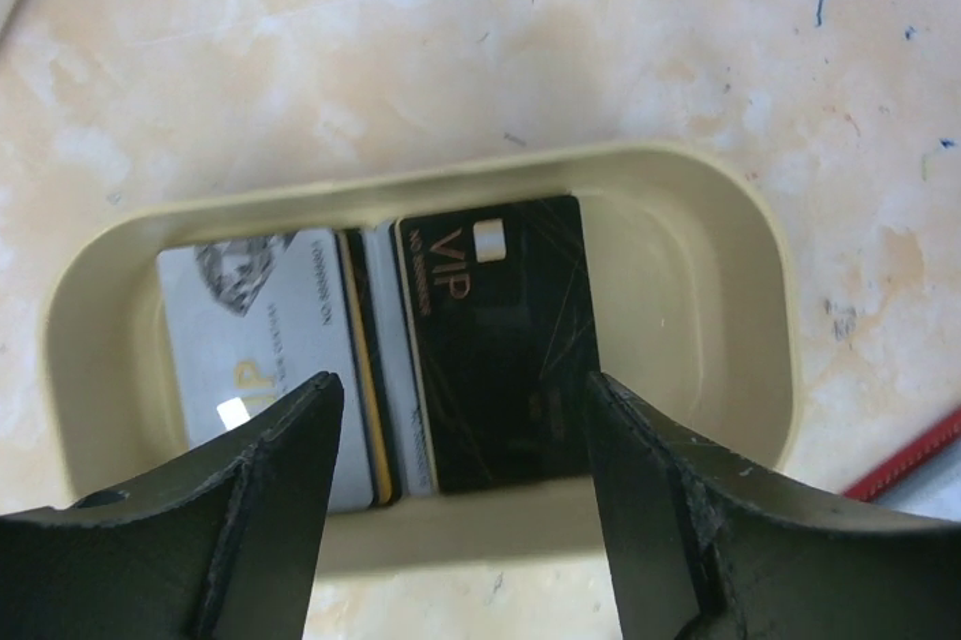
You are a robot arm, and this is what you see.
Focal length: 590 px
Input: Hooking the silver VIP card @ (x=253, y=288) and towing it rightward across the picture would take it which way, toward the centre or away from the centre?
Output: toward the centre
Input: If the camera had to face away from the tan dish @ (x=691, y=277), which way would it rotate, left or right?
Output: left
